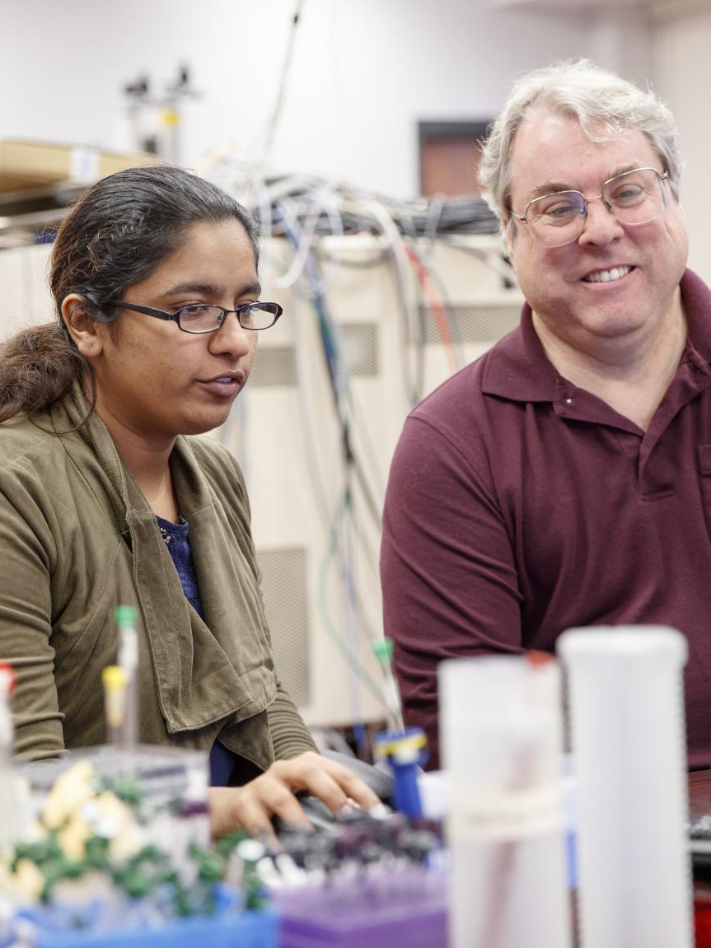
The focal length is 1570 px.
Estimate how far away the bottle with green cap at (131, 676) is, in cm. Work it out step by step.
Opposite edges: (126, 605), (131, 746)
True size ≈ 7.1 cm
Size in the image = √((131 - 126)² + (746 - 605)²) = 141 px
Distance from the camera = focal length · true size / size in the image = 1570 · 7.1 / 141 = 79.1 cm
